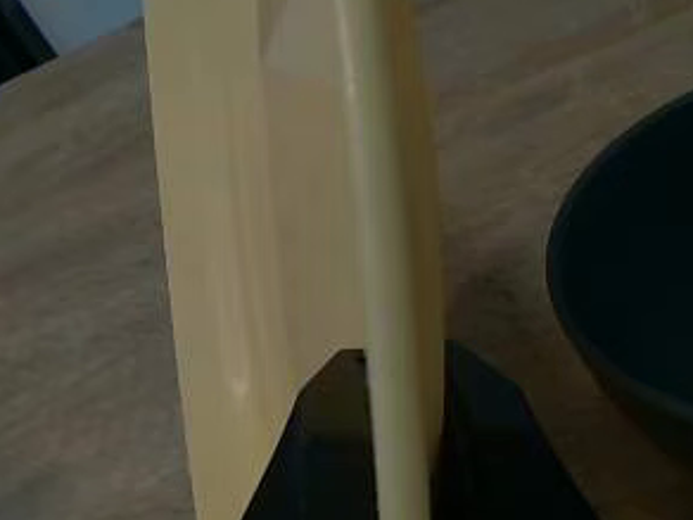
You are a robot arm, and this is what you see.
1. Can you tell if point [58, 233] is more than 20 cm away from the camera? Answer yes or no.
Yes
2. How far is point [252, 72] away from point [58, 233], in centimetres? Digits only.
27.7
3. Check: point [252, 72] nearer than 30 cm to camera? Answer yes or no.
Yes
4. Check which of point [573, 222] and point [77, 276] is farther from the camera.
point [77, 276]
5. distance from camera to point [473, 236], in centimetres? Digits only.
29.7
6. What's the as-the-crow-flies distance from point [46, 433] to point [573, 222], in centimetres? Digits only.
20.3
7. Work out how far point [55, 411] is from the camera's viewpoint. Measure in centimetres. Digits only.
33.0
